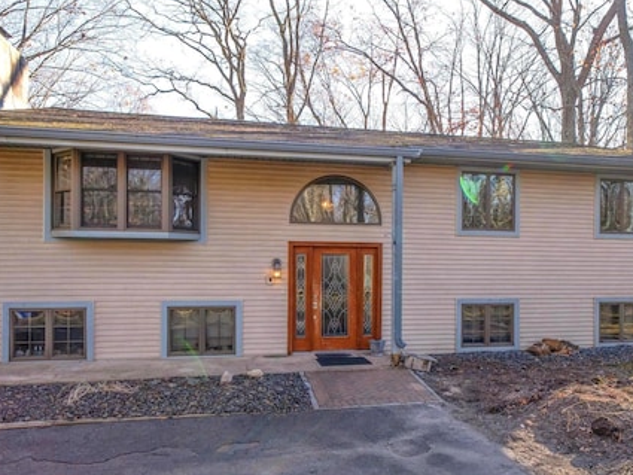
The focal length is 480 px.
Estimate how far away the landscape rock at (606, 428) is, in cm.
496.5
